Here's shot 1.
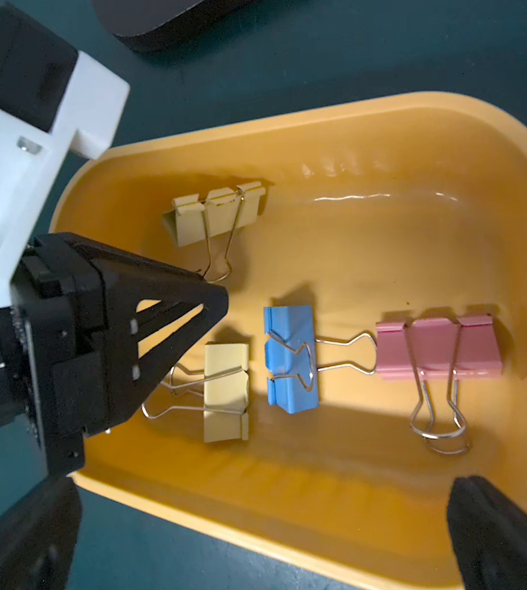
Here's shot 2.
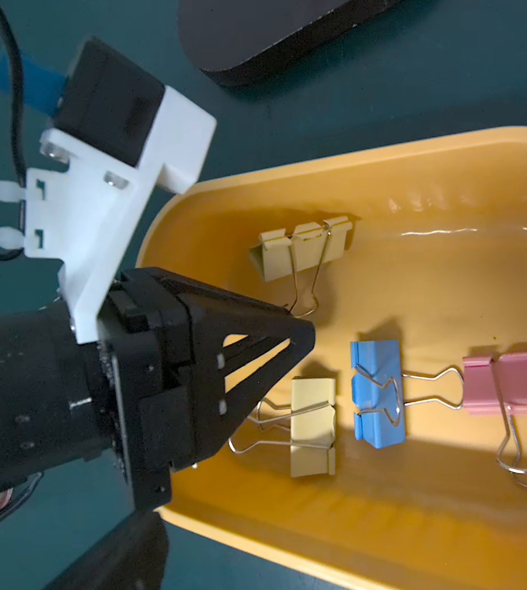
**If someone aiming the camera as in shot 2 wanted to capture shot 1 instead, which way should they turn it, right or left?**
right

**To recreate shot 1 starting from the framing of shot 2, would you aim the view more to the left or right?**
right

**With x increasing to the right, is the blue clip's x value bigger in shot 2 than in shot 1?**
yes

